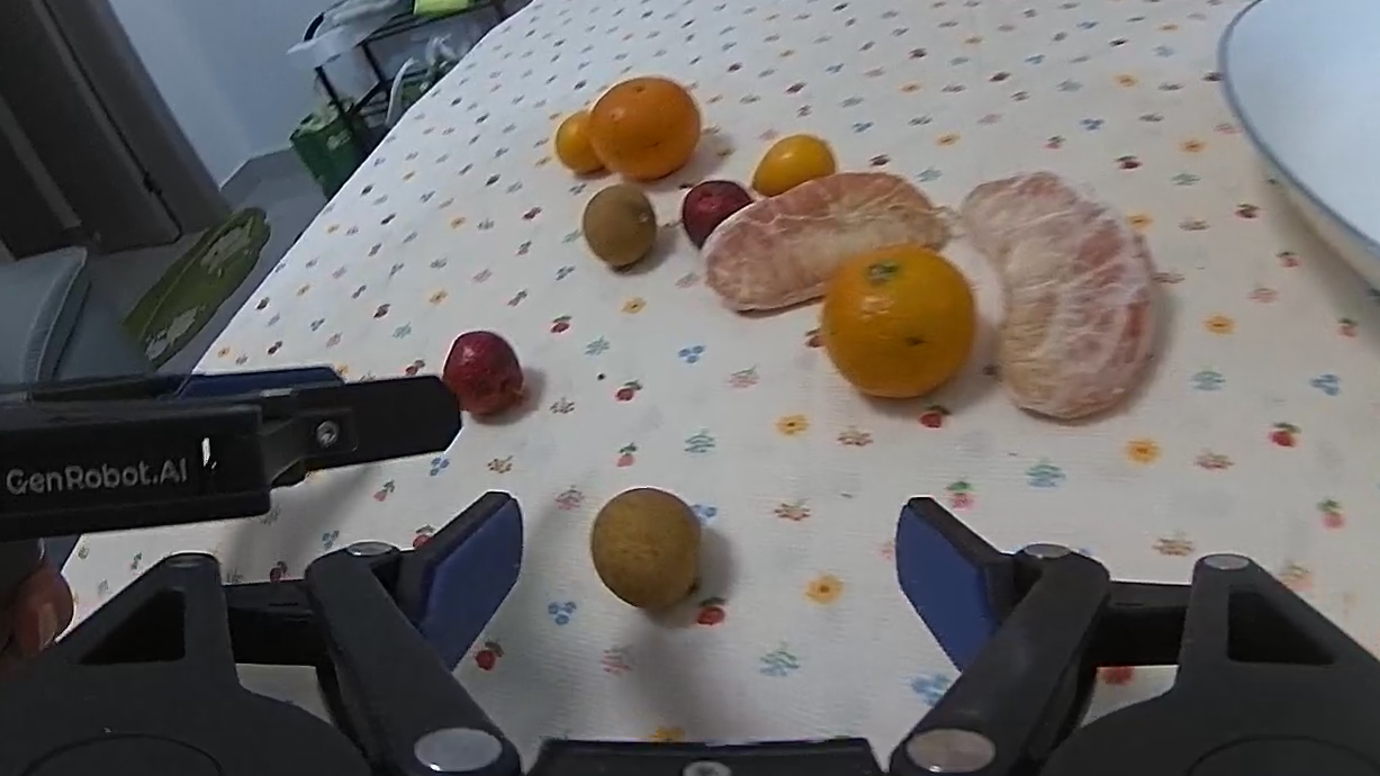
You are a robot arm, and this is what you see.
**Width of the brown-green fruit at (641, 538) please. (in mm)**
From the image, the width of the brown-green fruit at (641, 538) is estimated at 25 millimeters.

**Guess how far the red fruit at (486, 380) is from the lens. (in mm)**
The estimated depth of the red fruit at (486, 380) from the camera is 245 millimeters.

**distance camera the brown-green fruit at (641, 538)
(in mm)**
From the look of it, the brown-green fruit at (641, 538) is 178 millimeters from the camera.

